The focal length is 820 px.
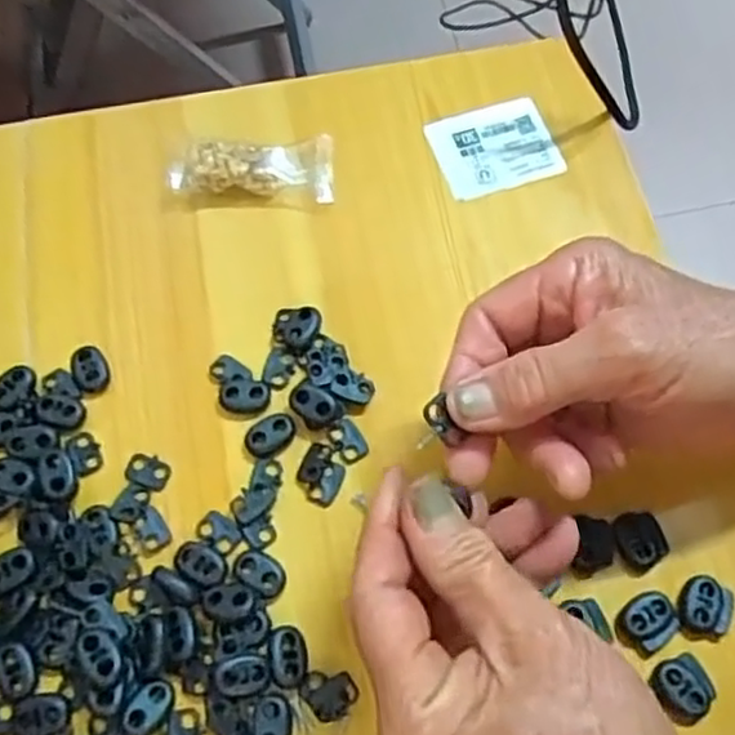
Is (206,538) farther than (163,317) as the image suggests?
No

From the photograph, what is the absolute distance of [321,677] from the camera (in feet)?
1.032

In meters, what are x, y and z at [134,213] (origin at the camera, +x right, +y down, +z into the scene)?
(-0.112, -0.075, 0.395)

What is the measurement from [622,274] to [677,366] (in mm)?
40

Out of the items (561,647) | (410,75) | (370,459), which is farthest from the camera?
(410,75)

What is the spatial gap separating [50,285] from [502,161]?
0.232 meters

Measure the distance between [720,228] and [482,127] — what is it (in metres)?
1.356

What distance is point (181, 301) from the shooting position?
15.03 inches

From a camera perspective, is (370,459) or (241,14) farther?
(241,14)

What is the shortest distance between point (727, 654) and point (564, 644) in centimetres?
11.4

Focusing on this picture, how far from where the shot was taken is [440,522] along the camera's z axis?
26.8 cm

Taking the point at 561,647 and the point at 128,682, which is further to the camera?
the point at 128,682

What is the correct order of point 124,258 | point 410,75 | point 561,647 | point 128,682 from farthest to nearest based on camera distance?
point 410,75 → point 124,258 → point 128,682 → point 561,647

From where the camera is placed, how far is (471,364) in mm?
289

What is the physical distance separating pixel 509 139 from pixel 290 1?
71.9 centimetres

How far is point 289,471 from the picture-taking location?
34.7 centimetres

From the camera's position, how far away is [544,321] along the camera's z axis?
0.295 metres

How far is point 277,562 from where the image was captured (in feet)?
1.087

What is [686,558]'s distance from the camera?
331 mm

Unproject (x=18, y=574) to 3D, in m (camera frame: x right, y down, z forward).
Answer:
(-0.135, 0.080, 0.326)

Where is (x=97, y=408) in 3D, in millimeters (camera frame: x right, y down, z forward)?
(-117, 17, 360)

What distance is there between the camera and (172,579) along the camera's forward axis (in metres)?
0.322

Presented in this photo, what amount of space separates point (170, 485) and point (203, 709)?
0.285ft
